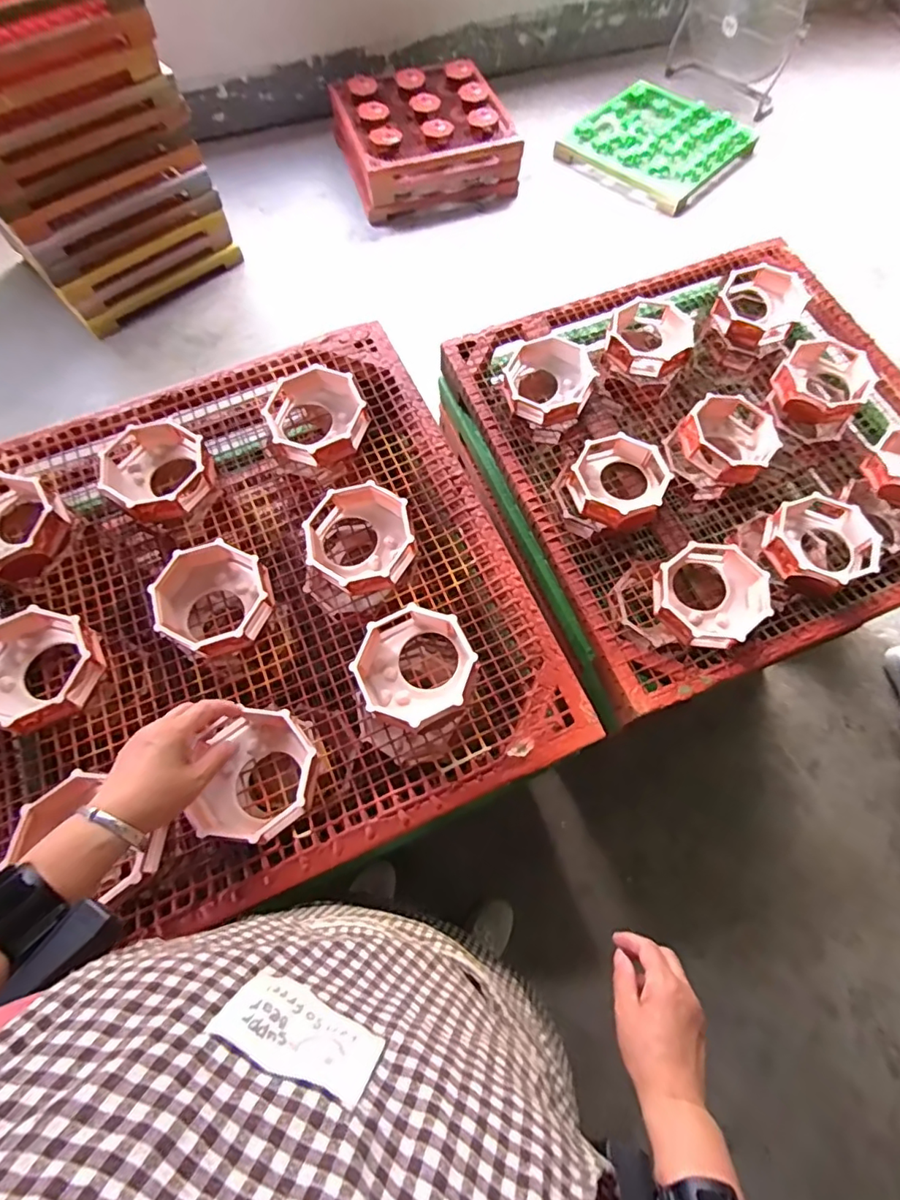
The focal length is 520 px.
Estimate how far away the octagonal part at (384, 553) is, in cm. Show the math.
Edges: (359, 484), (359, 595)
Actual size ≈ 12.7 cm
Apparent size = 595 - 484 = 111 px
Depth = focal length · actual size / apparent size = 520 · 12.7 / 111 = 59.5 cm
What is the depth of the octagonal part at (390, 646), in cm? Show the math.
Edges: (361, 696), (469, 643)
Actual size ≈ 12.2 cm
Apparent size = √((469 - 361)² + (696 - 643)²) = 120 px
Depth = focal length · actual size / apparent size = 520 · 12.2 / 120 = 52.9 cm
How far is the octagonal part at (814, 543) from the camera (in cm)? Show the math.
Edges: (761, 543), (882, 543)
Actual size ≈ 15.0 cm
Apparent size = 882 - 761 = 121 px
Depth = focal length · actual size / apparent size = 520 · 15.0 / 121 = 64.5 cm
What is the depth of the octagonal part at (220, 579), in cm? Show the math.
Edges: (149, 598), (273, 598)
Actual size ≈ 13.8 cm
Apparent size = 273 - 149 = 124 px
Depth = focal length · actual size / apparent size = 520 · 13.8 / 124 = 57.9 cm
